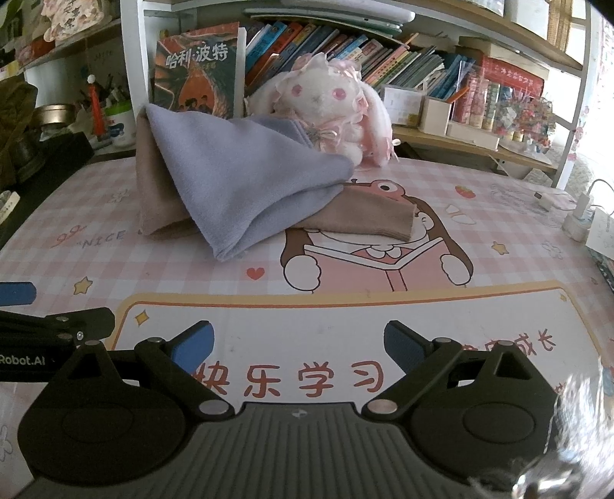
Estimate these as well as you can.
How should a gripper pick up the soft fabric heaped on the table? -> Pinch a raised fold and lift it slowly so the fabric doesn't drag other things along.
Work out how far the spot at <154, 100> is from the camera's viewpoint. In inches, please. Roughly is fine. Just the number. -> 17
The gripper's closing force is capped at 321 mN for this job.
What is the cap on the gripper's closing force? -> 321 mN
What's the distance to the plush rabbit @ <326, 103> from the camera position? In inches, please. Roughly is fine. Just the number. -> 14
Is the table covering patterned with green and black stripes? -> No, its patterned part is a pink and white check.
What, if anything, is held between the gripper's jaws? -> The gripper is holding nothing.
